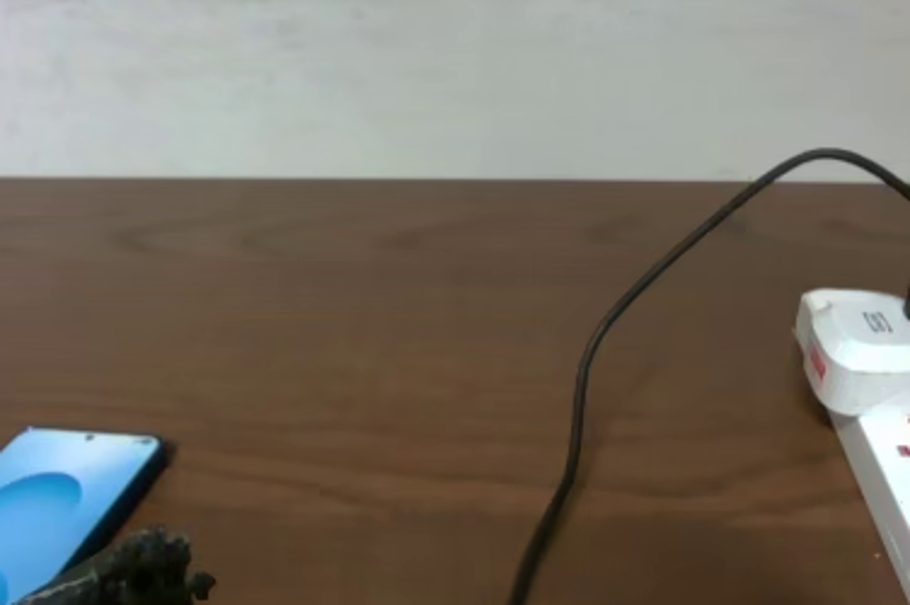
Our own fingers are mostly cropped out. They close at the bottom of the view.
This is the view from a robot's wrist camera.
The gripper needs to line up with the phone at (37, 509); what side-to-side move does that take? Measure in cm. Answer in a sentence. For the fingers to line up with the phone at (37, 509), the hand should shift 20.7 centimeters left.
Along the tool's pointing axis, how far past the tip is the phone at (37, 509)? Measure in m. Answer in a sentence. Ignoring sideways offset, the phone at (37, 509) is ahead of the fingertips along the approach axis by 0.178 meters.
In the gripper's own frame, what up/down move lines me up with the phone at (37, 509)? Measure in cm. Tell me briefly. Go 13.8 centimeters down.
